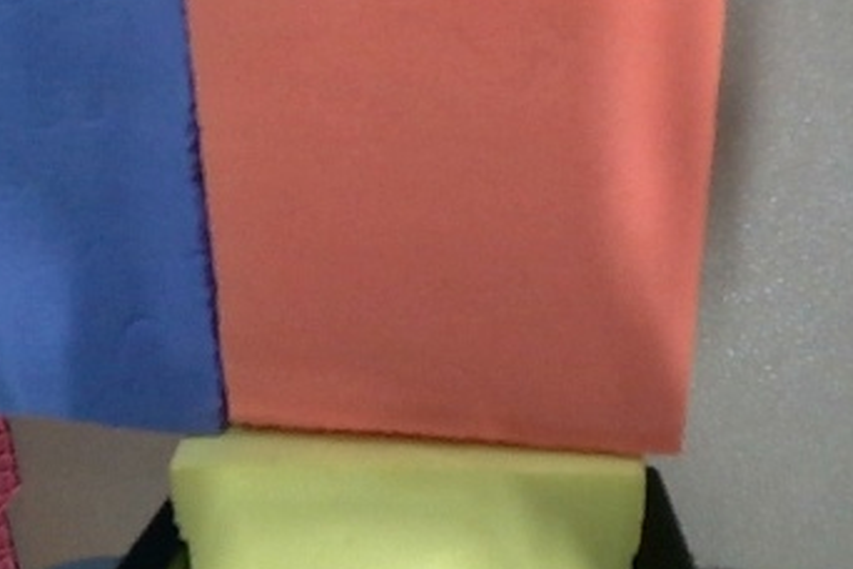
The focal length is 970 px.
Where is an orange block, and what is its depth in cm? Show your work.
Pixel: (460, 101)
Opposite edges: (204, 174), (706, 181)
Apparent span = sqrt((706 - 204)**2 + (181 - 174)**2) = 502 px
Real span ~ 5.8 cm
Depth = focal length * real span / apparent span = 970 * 5.8 / 502 = 11.2 cm
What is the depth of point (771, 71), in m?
0.162
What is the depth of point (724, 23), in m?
0.160
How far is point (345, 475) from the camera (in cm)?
12.5
